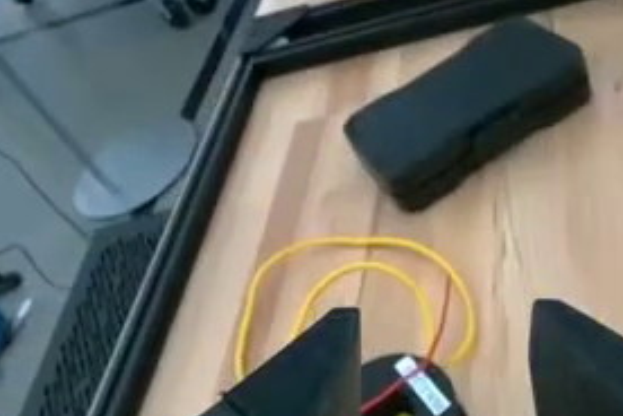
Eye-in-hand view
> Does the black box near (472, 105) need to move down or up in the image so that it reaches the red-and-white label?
down
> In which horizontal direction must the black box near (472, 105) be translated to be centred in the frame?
left
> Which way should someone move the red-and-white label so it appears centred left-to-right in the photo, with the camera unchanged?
left
